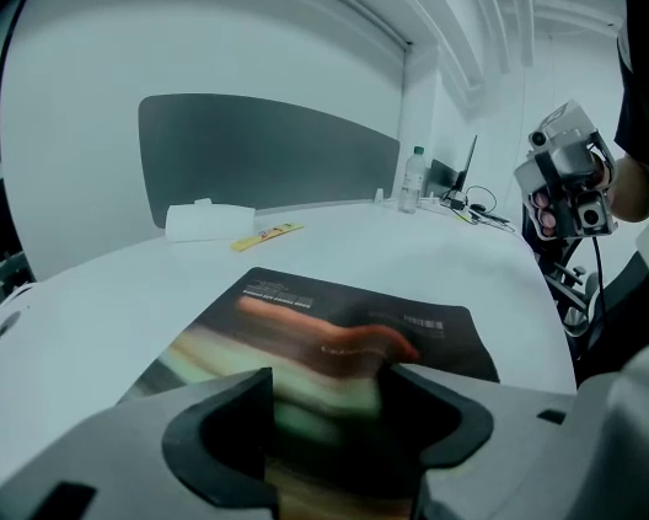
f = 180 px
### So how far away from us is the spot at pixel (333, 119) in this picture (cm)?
44.4 cm, roughly.

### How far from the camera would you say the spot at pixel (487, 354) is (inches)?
About 4.7 in from the camera.

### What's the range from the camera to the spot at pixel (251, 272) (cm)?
Its depth is about 21.2 cm.

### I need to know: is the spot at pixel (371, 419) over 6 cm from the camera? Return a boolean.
true

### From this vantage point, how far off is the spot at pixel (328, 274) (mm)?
Close to 220 mm.

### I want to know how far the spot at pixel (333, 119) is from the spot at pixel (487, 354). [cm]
Approximately 57.6 cm.

